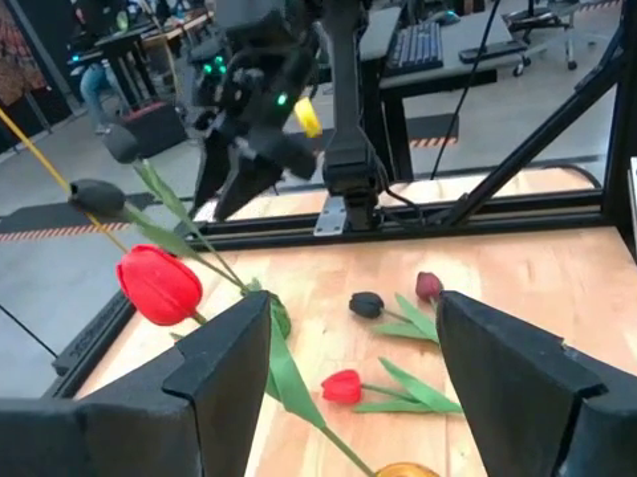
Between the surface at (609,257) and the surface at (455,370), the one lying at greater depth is the surface at (609,257).
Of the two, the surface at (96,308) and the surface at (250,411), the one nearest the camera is the surface at (250,411).
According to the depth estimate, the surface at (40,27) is 463 cm from the camera.
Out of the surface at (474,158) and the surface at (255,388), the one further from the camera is the surface at (474,158).
